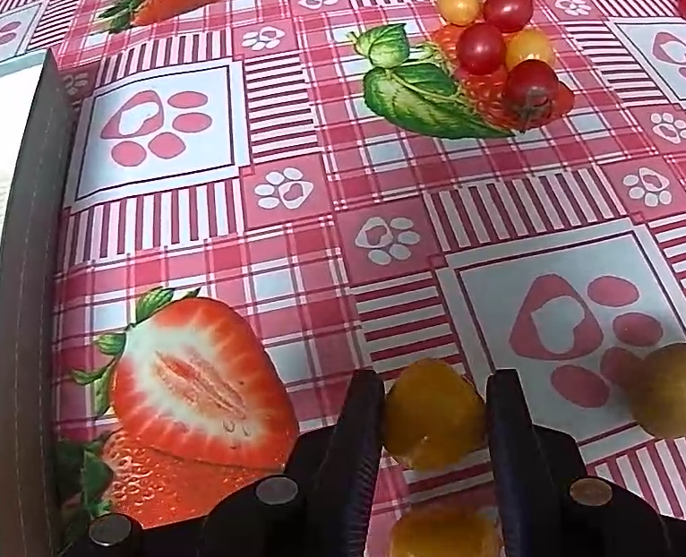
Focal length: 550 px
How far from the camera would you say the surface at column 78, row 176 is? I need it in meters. 0.197 meters, roughly.
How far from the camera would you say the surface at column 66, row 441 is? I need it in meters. 0.143 meters, roughly.
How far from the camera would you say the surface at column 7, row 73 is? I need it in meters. 0.189 meters, roughly.
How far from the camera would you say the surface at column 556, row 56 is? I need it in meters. 0.218 meters, roughly.
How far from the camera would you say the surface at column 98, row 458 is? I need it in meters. 0.140 meters, roughly.
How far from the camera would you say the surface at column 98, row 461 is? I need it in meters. 0.140 meters, roughly.
